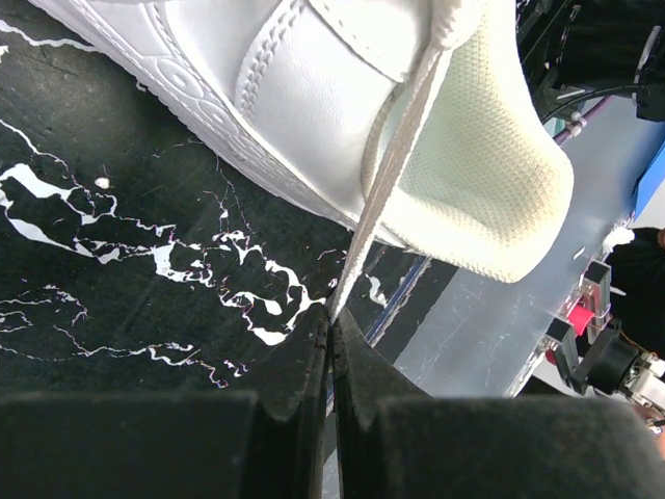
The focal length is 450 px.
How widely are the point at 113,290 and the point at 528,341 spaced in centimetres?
59.5

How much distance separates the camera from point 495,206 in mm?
137

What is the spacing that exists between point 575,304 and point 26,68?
2.547 feet

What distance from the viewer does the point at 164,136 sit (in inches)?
6.39

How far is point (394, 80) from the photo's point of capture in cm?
9.6

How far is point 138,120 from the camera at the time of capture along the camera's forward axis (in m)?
0.15

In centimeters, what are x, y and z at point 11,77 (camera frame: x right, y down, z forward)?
(-9.0, -4.8, 12.6)

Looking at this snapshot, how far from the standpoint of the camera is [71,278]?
16.0 centimetres

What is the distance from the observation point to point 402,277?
12.50 inches

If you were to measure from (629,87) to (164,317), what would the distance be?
1.017 feet

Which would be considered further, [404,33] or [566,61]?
[566,61]

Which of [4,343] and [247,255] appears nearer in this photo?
[4,343]

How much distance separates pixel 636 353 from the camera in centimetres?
80.9

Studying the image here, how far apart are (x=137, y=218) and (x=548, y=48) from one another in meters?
0.29

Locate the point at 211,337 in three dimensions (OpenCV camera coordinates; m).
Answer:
(-0.059, 0.043, 0.218)

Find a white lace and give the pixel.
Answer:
[392,166]

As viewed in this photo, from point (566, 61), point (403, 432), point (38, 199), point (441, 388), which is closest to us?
point (403, 432)

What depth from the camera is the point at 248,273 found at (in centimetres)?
21.8
